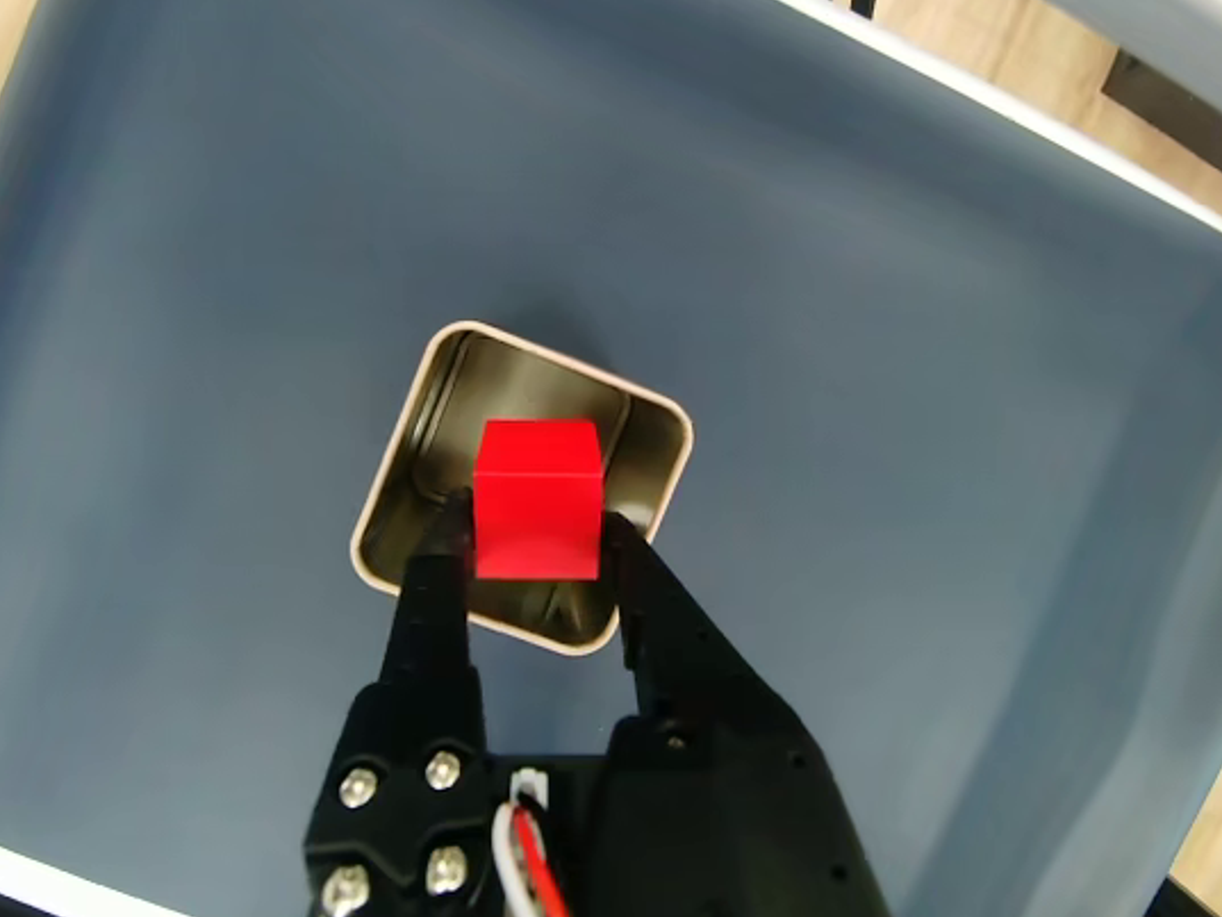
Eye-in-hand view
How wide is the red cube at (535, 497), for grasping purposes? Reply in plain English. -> The red cube at (535, 497) measures 3.2 centimetres across.
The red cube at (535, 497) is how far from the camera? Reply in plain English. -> The red cube at (535, 497) lies at roughly 13.9 centimetres from the camera.
